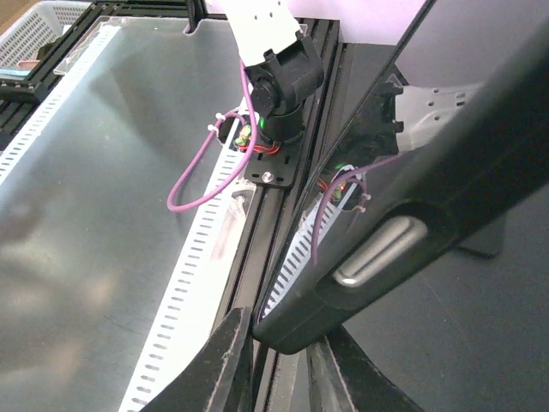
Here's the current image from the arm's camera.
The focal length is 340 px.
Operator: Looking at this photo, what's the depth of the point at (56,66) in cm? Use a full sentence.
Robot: The point at (56,66) appears at a camera distance of 68.0 centimeters.
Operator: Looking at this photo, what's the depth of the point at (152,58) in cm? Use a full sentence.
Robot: The point at (152,58) appears at a camera distance of 65.6 centimeters.
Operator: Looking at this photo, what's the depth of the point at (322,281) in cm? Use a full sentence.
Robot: The point at (322,281) appears at a camera distance of 6.4 centimeters.
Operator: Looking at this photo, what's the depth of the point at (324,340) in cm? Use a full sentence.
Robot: The point at (324,340) appears at a camera distance of 7.6 centimeters.
